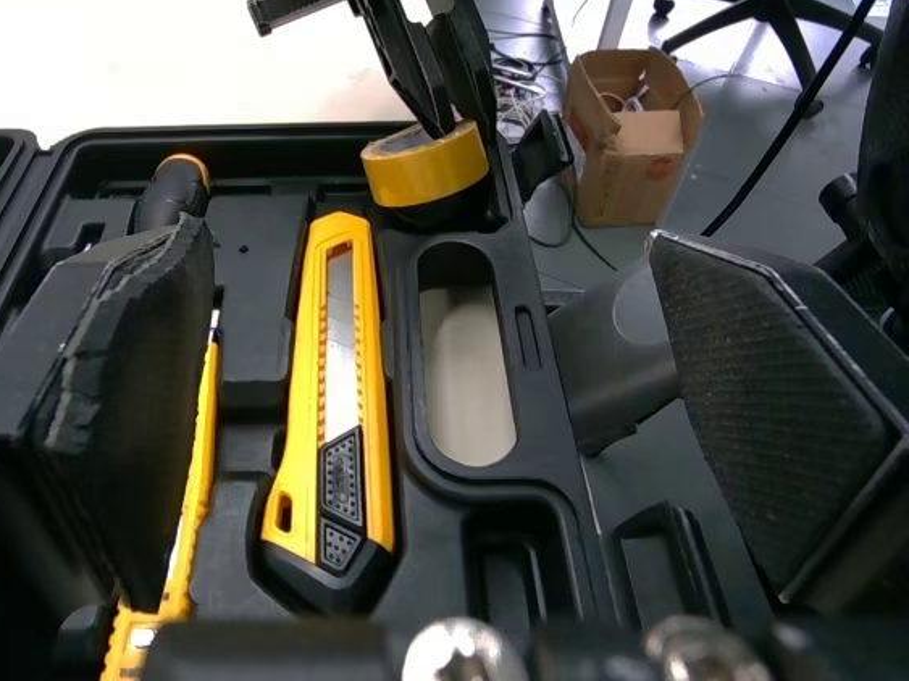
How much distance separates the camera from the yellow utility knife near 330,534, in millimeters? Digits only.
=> 168
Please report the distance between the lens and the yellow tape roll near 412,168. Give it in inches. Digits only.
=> 9.2
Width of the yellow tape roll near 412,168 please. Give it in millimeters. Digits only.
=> 45
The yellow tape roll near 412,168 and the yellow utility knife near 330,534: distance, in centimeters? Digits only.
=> 13.0
